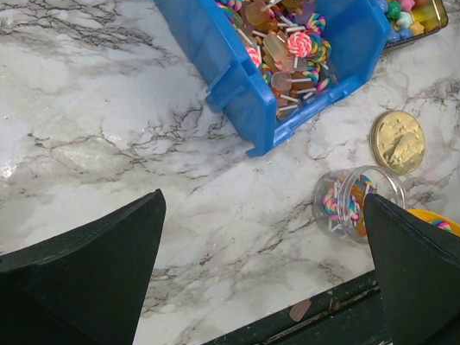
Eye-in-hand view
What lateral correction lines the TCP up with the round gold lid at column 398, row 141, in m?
right: 0.159 m
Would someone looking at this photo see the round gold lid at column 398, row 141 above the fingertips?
yes
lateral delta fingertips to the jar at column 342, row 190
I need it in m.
right: 0.070 m
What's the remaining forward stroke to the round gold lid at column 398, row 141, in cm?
roughly 21.2 cm
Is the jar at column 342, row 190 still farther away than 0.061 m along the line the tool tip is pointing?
yes
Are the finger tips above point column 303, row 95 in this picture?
no
